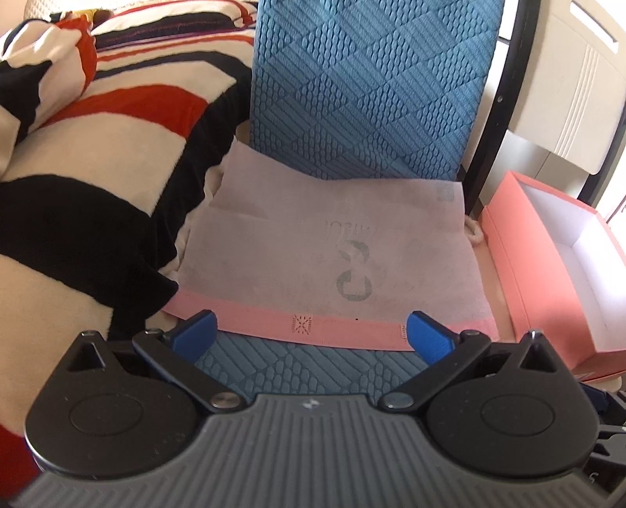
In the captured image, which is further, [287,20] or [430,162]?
[430,162]

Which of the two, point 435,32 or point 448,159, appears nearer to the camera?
point 435,32

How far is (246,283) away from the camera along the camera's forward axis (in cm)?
32.5

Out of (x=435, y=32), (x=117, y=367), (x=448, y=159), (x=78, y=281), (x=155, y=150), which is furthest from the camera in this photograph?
(x=448, y=159)

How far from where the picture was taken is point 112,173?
0.676 ft

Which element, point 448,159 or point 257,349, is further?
point 448,159

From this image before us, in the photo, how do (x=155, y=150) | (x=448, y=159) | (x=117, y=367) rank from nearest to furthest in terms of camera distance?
(x=117, y=367) < (x=155, y=150) < (x=448, y=159)

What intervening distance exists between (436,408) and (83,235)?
238 millimetres

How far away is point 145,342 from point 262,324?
0.216 meters

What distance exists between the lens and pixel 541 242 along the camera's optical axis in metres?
0.317

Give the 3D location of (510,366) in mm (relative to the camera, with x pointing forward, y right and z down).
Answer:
(69, 55, 32)

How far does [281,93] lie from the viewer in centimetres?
38.0

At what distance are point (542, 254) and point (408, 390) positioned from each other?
36.9 centimetres

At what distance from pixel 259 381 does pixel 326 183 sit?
0.314m

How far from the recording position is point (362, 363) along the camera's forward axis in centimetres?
28.4

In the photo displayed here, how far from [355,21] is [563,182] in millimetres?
735

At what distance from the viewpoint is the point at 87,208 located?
178 mm

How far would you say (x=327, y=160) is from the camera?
17.41 inches

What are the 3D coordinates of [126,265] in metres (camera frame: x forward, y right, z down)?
(0.196, -0.152, 0.008)

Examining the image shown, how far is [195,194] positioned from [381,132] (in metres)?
0.289

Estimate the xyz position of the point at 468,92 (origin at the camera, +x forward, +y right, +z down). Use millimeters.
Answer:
(353, 222, -244)

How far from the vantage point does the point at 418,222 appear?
0.431m

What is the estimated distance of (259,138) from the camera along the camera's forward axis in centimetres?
42.3
